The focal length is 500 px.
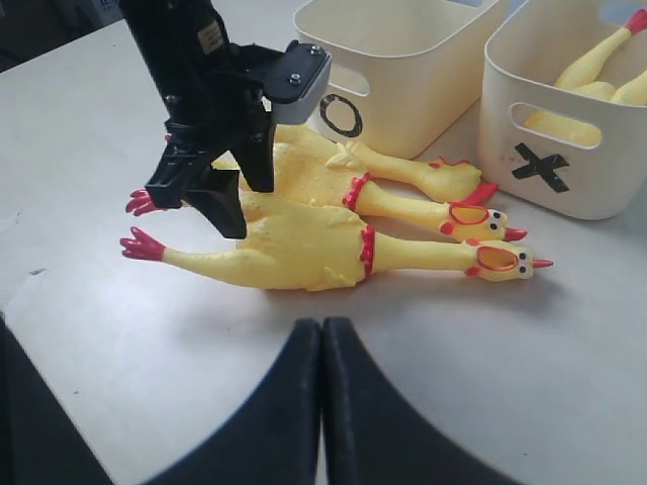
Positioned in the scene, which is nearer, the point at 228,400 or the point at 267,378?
the point at 267,378

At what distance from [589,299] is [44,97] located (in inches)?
30.84

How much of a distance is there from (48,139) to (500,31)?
593 millimetres

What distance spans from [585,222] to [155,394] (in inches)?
17.01

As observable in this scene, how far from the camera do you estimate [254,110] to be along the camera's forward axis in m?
0.350

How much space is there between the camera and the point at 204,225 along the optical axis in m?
0.547

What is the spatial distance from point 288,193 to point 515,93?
0.759 feet

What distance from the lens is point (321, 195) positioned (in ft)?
1.649

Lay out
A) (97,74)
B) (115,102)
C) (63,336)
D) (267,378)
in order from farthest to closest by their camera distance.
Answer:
(97,74) → (115,102) → (63,336) → (267,378)

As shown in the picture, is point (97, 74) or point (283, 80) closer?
point (283, 80)

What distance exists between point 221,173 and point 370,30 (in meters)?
0.395

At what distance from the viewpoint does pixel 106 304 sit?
48.7cm

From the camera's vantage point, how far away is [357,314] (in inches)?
17.74

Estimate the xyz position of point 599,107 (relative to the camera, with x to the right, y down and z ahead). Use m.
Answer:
(0.221, -0.091, 0.399)

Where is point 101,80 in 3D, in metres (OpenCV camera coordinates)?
(-0.347, -0.224, 0.792)

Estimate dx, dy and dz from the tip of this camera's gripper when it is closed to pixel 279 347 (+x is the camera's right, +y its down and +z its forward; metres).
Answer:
(-0.037, 0.078, 0.317)

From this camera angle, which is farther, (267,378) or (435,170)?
(435,170)

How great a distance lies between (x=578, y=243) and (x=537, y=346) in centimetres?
12.7

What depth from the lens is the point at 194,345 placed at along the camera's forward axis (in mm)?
447

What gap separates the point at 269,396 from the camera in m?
0.082

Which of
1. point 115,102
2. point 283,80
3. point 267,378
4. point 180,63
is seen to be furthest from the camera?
point 115,102

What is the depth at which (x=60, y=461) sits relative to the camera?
1.274ft

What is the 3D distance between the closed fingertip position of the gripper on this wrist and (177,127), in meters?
0.255

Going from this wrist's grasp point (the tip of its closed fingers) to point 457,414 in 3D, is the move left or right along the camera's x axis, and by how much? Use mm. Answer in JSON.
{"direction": "right", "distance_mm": 104}

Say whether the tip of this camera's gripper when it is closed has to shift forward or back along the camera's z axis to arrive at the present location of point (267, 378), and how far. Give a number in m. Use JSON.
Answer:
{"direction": "back", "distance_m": 0.031}

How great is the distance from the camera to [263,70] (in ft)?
1.131

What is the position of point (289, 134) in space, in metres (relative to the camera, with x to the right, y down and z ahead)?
(-0.033, -0.090, 0.512)
